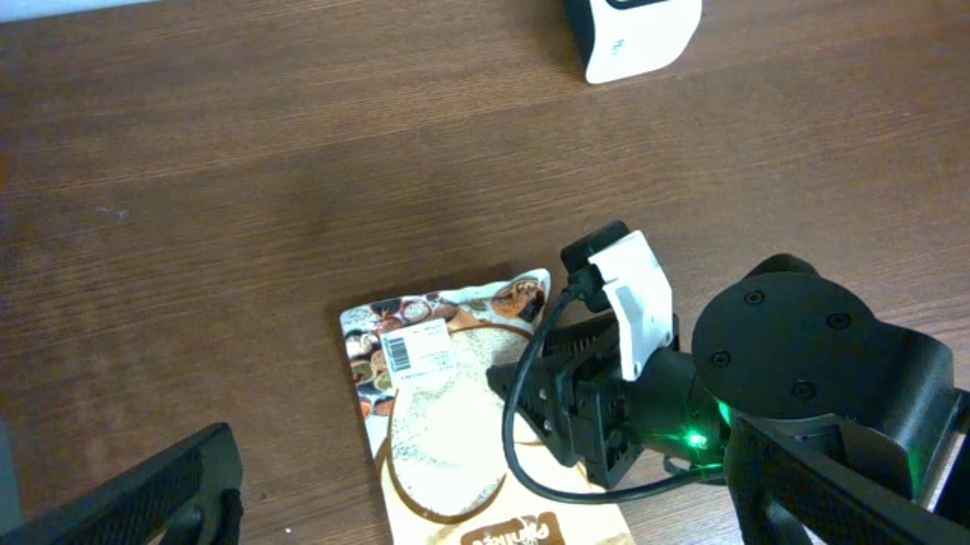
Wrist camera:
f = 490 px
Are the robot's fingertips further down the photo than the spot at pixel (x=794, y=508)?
no

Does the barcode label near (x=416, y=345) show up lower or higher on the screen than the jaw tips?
higher

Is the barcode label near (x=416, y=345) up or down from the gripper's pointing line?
down

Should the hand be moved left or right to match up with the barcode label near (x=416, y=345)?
left

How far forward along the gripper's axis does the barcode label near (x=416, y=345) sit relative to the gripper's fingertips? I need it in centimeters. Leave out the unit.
23

